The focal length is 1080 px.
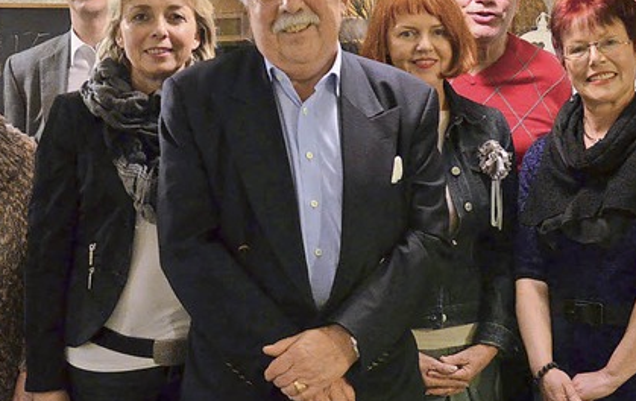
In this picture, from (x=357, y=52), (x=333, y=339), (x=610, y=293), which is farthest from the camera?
(x=357, y=52)

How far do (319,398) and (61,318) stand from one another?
67 cm

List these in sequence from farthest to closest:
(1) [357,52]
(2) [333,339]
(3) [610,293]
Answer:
(1) [357,52]
(3) [610,293]
(2) [333,339]

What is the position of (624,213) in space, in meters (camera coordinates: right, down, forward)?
(0.68, 0.03, 2.35)

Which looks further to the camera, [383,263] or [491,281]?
[491,281]

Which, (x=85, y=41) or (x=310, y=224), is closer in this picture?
(x=310, y=224)

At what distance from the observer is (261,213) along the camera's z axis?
202 centimetres

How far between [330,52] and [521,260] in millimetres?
742

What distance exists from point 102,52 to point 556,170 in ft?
3.49

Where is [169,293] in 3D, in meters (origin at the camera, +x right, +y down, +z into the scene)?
(-0.32, 0.20, 2.33)

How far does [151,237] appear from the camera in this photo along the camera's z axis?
2.32m

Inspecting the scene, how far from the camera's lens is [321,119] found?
210 cm

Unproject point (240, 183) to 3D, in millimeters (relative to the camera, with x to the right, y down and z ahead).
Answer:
(-146, -33, 2050)

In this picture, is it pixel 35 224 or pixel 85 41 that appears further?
pixel 85 41

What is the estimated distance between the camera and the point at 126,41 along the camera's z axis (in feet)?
7.84

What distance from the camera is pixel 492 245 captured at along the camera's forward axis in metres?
2.57

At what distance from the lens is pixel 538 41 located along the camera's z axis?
529 cm

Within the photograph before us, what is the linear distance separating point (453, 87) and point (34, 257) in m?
1.13

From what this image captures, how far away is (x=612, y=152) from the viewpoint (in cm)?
237

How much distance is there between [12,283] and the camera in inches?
102

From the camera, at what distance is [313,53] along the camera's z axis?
2.10 metres

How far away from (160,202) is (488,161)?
804 millimetres

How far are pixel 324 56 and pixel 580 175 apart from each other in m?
0.70
